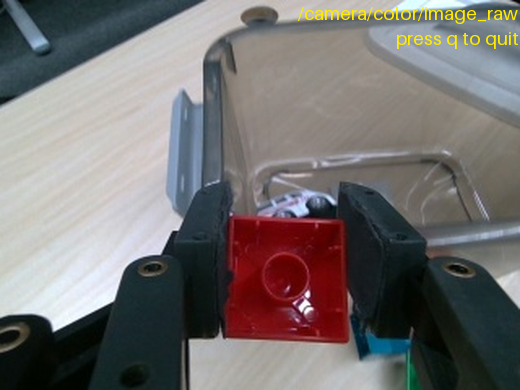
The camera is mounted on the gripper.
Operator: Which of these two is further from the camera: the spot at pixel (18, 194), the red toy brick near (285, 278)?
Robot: the spot at pixel (18, 194)
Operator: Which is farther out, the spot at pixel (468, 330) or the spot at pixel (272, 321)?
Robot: the spot at pixel (272, 321)
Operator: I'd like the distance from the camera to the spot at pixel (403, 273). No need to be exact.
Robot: 77 millimeters
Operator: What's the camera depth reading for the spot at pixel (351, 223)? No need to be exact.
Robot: 95 millimeters
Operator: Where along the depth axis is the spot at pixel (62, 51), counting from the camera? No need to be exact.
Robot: 1460 millimeters
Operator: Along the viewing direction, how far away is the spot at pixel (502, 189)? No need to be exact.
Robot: 311 millimeters
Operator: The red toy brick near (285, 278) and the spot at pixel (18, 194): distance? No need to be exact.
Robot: 326 millimeters
